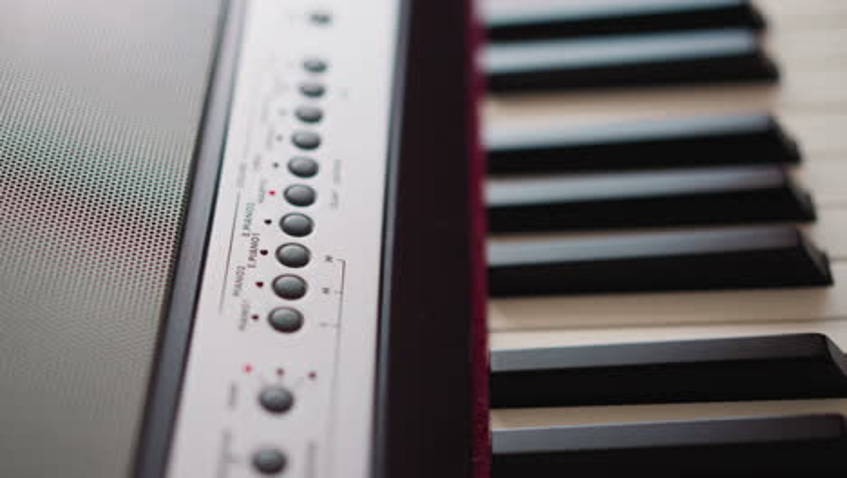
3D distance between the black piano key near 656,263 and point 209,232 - 12.4 centimetres
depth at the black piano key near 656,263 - 41.6 centimetres
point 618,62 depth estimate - 47.4 centimetres
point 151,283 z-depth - 35.7 centimetres
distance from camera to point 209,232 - 37.1 centimetres
